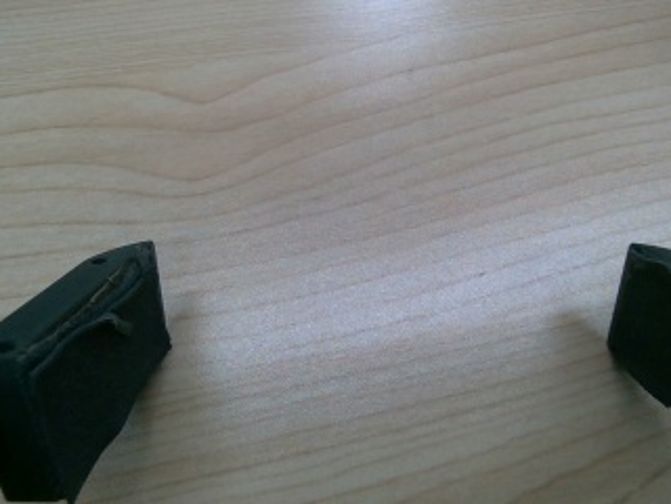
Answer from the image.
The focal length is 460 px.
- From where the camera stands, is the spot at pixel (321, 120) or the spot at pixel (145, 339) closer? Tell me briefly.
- The closer one is the spot at pixel (145, 339).
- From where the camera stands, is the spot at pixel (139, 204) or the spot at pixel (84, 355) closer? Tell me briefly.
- The closer one is the spot at pixel (84, 355).
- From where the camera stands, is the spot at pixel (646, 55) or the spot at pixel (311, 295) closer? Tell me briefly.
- The closer one is the spot at pixel (311, 295).
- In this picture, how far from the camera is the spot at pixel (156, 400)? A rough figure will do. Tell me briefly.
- Roughly 9 cm.
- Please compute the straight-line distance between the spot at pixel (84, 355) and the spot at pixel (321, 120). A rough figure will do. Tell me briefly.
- I'd say 8 cm.
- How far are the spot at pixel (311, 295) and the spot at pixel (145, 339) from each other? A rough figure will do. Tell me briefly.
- About 4 cm, straight-line.
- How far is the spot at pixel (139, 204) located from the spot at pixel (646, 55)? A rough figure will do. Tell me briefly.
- My estimate is 14 cm.
